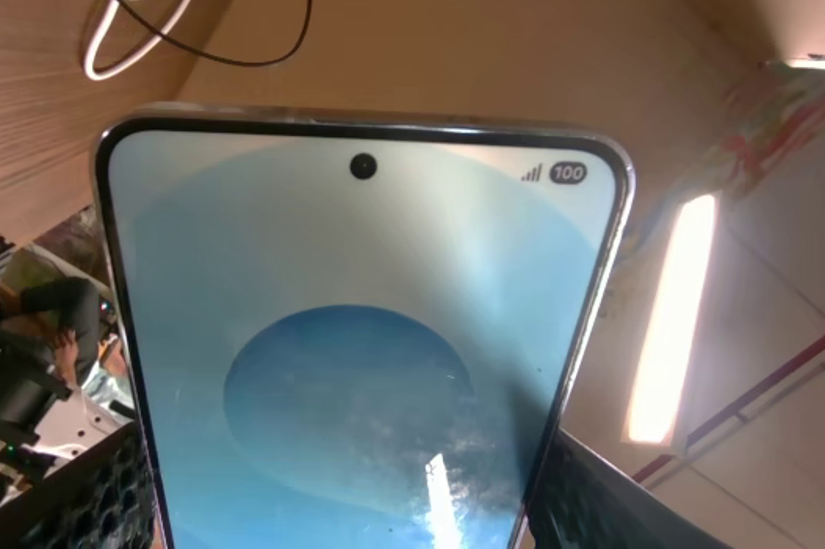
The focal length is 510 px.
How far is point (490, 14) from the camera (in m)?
0.791
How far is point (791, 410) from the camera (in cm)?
199.2
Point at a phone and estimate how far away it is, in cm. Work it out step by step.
Location: (363, 258)
Edge pixels: (122, 330), (589, 330)
Span in pixels = 589 - 122 = 467 px
Real span ~ 7.4 cm
Distance = focal length * real span / span in pixels = 510 * 7.4 / 467 = 8.1 cm
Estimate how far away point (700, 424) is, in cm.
214.2
